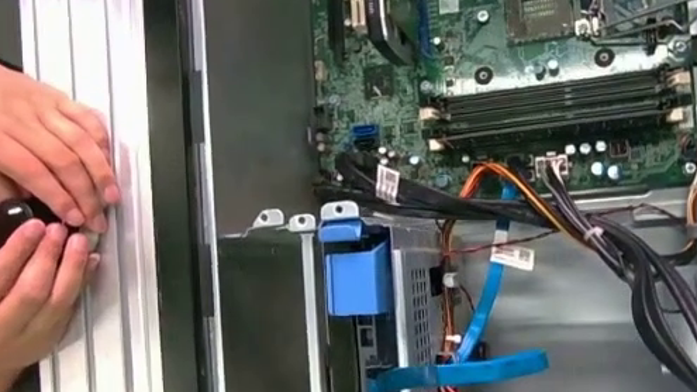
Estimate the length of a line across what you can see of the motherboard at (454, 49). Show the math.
Actual span ≈ 25.0 cm
Opposite edges: (314, 49), (693, 49)
Apparent span = 693 - 314 = 379 px
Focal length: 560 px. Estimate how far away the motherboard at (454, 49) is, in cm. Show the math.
Depth = focal length × actual span / apparent span = 560 × 25.0 / 379 = 36.9 cm
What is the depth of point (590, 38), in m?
0.345
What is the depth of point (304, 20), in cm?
39.1
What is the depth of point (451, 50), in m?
0.371
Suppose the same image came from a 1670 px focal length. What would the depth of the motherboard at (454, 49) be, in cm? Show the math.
Depth = focal length × actual span / apparent span = 1670 × 25.0 / 379 = 110.2 cm
